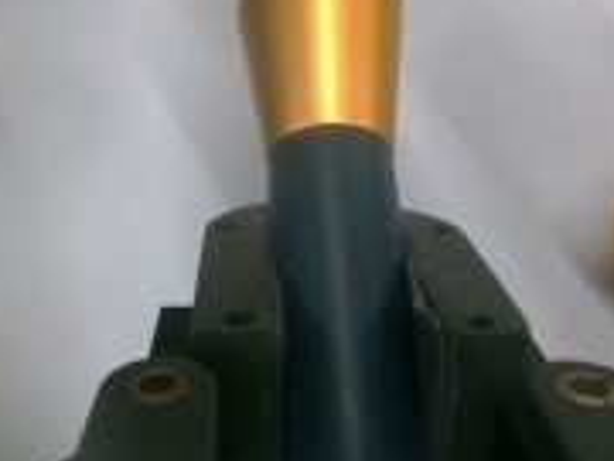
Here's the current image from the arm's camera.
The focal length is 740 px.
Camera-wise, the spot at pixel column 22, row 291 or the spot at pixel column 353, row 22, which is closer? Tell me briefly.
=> The spot at pixel column 353, row 22 is the nearer one.
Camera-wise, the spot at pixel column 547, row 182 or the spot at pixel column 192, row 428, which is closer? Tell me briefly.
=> The spot at pixel column 192, row 428 is the nearer one.
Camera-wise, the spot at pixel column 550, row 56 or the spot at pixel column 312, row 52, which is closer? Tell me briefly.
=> The spot at pixel column 312, row 52 is the nearer one.
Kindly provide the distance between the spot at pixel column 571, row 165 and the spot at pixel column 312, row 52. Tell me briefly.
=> Straight line: 11.2 cm.
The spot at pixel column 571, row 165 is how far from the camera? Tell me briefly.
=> About 17.9 cm.
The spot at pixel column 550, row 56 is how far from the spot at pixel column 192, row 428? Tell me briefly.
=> Around 16.3 cm.
